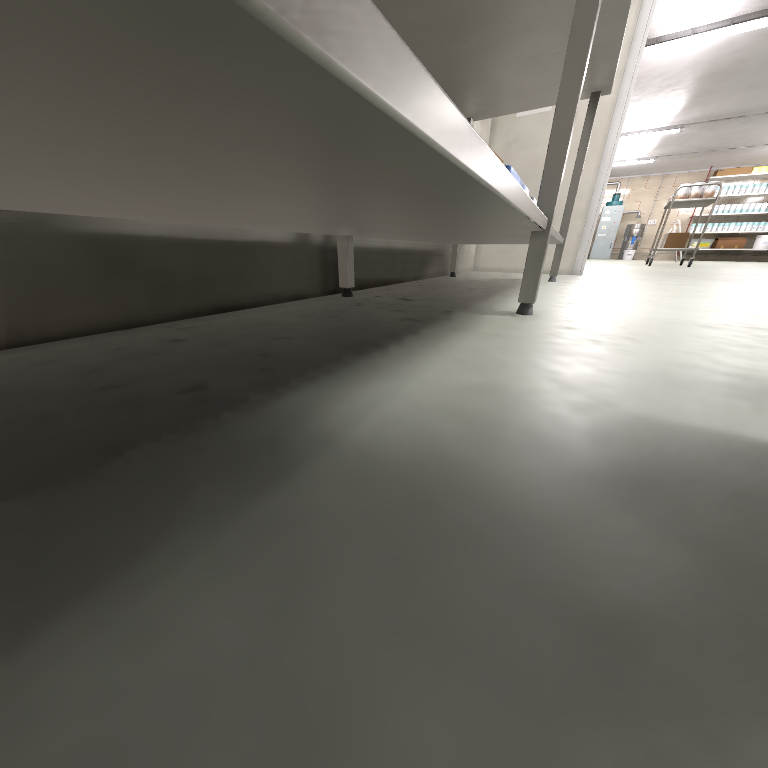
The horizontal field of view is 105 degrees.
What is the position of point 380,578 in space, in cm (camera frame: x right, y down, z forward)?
(-0.2, 9.6, 14.4)

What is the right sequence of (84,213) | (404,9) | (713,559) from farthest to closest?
(404,9)
(84,213)
(713,559)

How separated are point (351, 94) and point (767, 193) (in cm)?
1218.6

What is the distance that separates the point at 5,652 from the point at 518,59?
1.800 m

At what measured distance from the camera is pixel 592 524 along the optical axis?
174mm

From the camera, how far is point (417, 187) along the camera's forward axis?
0.237 m

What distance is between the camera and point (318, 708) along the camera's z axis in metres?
0.103

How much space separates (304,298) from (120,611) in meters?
0.938

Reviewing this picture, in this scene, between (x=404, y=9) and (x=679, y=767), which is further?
(x=404, y=9)

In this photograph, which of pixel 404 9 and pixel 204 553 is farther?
pixel 404 9

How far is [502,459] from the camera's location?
228 mm

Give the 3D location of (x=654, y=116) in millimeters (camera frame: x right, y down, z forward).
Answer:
(4370, -4322, 4712)

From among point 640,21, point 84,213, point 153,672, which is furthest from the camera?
point 640,21

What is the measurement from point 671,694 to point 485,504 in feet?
0.318

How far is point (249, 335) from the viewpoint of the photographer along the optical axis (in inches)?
21.81

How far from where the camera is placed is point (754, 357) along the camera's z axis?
1.519ft

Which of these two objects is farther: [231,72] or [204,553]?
[204,553]

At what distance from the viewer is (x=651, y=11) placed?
1.607 metres

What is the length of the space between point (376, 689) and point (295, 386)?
0.929 feet

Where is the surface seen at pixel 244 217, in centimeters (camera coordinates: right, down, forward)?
(-22.3, -26.6, 46.6)

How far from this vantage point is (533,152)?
2074 mm

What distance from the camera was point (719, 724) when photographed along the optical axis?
0.330 ft

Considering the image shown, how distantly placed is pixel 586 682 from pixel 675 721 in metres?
0.027
